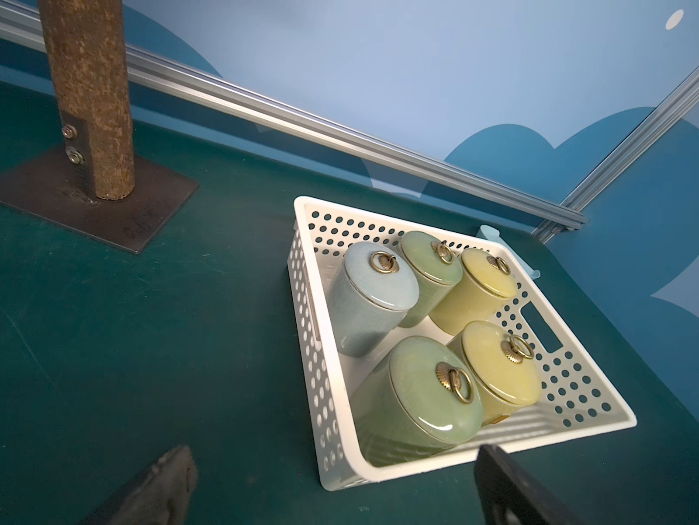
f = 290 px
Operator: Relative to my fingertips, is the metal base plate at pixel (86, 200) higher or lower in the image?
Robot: Higher.
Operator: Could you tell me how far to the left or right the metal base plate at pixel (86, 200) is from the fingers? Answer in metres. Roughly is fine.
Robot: 0.25 metres left.
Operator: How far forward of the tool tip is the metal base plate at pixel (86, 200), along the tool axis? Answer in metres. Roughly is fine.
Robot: ~0.23 metres.
